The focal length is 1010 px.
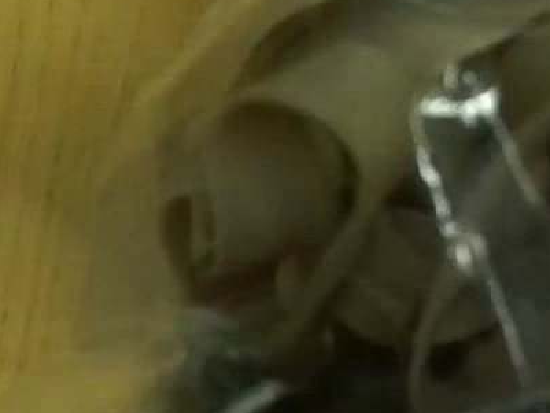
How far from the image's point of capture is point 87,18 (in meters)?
0.282

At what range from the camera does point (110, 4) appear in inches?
11.05

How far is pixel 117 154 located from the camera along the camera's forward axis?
299 millimetres

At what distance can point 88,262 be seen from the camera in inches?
12.28

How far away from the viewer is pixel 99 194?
30.5cm

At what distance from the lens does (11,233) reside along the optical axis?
0.311m
